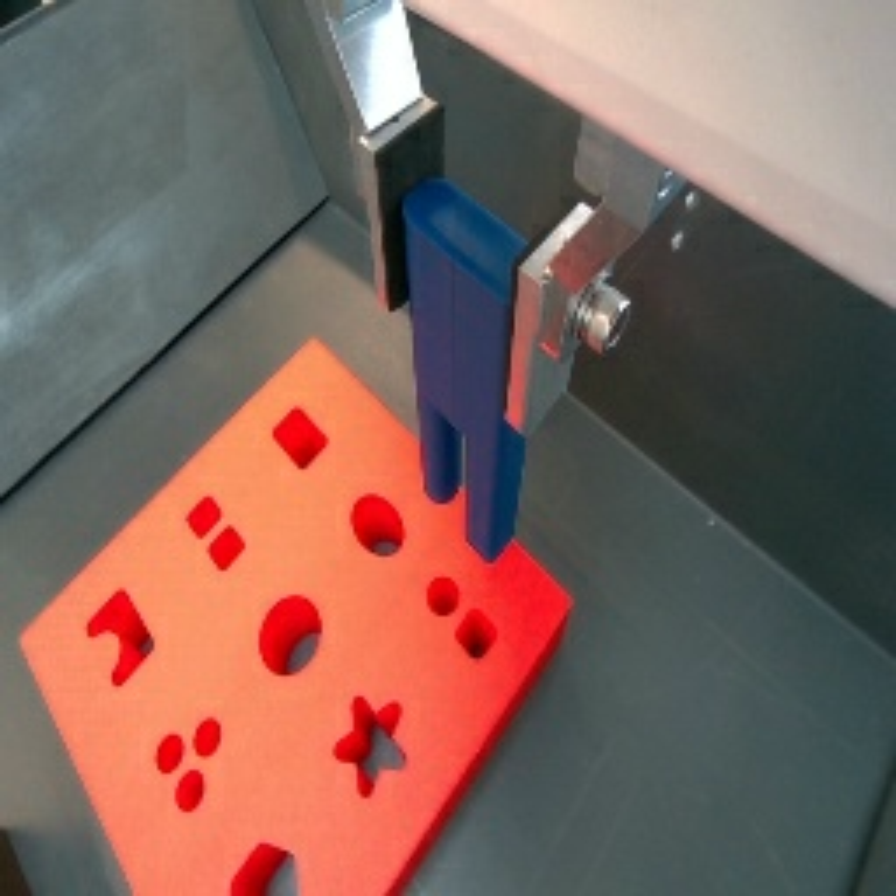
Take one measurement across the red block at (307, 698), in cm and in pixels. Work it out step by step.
Real size ~ 23.0 cm
Endpoints: (132, 523), (437, 827)
Apparent size = sqrt((437 - 132)**2 + (827 - 523)**2) = 431 px
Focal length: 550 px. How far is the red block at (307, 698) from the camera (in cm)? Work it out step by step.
Distance from the camera = focal length * real size / apparent size = 550 * 23.0 / 431 = 29.4 cm
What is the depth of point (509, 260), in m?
0.123
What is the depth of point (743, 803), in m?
0.298
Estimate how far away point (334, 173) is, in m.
0.508
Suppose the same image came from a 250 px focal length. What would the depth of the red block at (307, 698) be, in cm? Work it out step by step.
Distance from the camera = focal length * real size / apparent size = 250 * 23.0 / 431 = 13.3 cm
